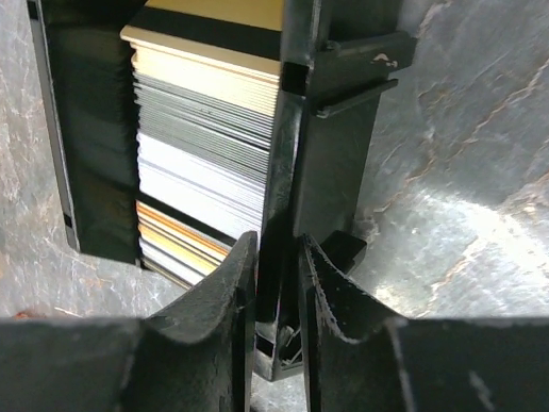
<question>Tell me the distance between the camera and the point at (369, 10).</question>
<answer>Roughly 129 millimetres.</answer>
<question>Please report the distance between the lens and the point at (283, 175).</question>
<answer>120 millimetres, roughly.</answer>
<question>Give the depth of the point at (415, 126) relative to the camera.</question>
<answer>Depth: 164 millimetres.</answer>
